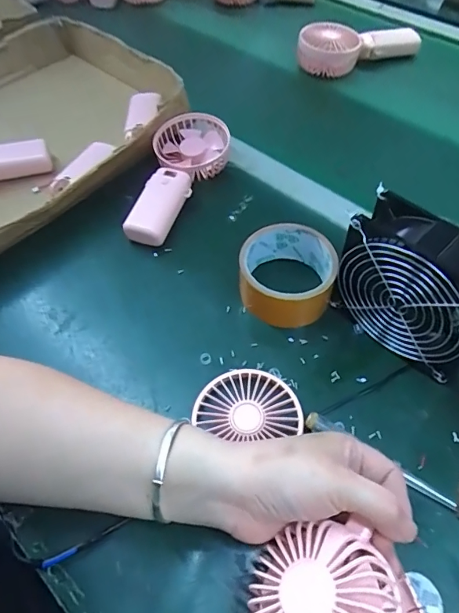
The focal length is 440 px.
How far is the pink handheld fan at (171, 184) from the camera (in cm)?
50.7
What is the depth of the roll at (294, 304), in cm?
41.8
